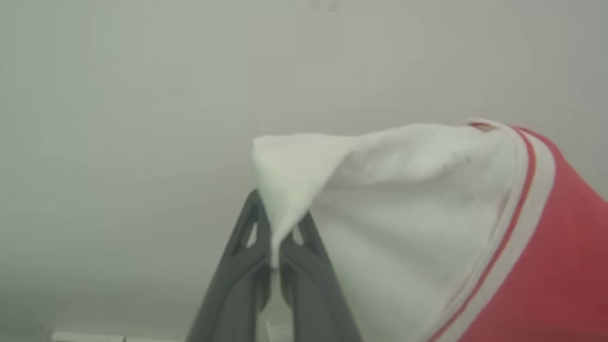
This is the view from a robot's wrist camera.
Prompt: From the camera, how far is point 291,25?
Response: about 299 millimeters

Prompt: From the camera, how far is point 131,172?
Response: about 350 millimeters

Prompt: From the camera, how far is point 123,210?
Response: about 364 millimeters

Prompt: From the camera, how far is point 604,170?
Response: about 384 millimeters

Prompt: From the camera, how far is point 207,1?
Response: about 286 millimeters

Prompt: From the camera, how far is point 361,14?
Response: about 298 millimeters

